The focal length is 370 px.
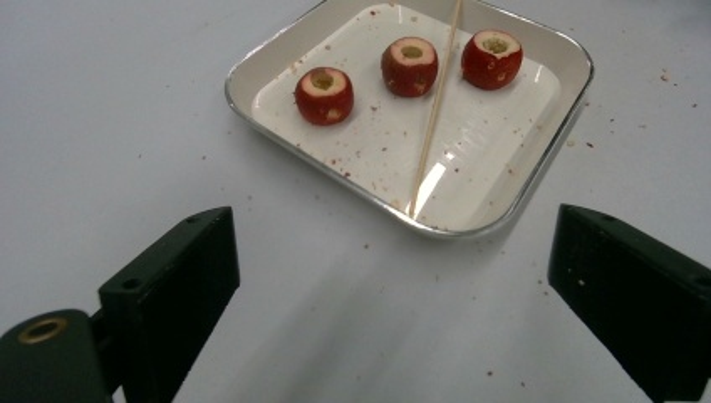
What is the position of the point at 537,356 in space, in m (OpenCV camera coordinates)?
(0.066, 0.056, 0.132)

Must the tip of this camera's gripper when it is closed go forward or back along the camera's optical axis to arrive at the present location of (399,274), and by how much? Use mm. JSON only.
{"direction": "forward", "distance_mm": 34}

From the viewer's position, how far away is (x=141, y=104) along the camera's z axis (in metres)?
0.197

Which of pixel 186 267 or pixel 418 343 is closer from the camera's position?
pixel 186 267

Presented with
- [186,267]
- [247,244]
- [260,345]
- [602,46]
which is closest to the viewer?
[186,267]

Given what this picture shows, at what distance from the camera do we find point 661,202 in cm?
16.5

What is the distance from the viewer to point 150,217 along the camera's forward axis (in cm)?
16.2

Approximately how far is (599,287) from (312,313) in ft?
0.315

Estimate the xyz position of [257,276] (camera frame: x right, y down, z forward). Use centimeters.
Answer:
(-4.0, 3.0, 14.7)

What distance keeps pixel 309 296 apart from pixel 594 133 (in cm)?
16.5

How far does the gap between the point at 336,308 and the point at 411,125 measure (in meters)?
0.098

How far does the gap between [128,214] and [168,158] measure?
3.3 centimetres

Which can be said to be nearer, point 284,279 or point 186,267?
point 186,267

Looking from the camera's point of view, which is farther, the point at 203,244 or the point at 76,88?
the point at 76,88

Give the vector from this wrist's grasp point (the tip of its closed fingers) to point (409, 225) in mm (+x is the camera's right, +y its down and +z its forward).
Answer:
(11, 2, 26)

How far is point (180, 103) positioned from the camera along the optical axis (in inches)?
7.79

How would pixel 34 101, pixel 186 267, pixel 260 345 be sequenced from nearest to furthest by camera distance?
pixel 186 267 → pixel 260 345 → pixel 34 101

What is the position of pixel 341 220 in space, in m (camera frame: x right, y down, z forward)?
(-0.006, 0.008, 0.161)

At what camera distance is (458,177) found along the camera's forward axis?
0.169m

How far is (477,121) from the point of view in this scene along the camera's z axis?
187mm

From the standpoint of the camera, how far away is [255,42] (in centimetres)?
22.4

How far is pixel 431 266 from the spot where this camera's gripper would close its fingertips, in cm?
4.6

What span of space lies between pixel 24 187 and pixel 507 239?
22.3 centimetres

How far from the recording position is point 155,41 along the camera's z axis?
0.225 metres

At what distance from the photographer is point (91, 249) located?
154mm

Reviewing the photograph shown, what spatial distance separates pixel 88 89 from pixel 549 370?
0.263m

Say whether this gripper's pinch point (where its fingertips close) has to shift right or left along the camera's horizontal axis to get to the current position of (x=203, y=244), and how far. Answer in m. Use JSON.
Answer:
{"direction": "left", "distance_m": 0.042}
